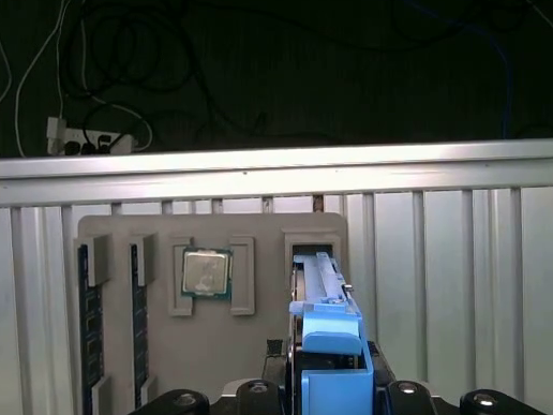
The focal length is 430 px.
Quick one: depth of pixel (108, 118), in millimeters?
Roughly 1183 millimeters.
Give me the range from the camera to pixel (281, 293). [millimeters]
Estimated at 332 millimeters.
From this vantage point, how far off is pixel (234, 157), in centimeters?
That's 33.6 centimeters.
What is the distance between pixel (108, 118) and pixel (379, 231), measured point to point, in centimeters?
Looks like 104.0 centimeters.
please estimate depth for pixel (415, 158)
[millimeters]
Somewhere near 331 millimeters.
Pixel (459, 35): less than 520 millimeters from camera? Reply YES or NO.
NO
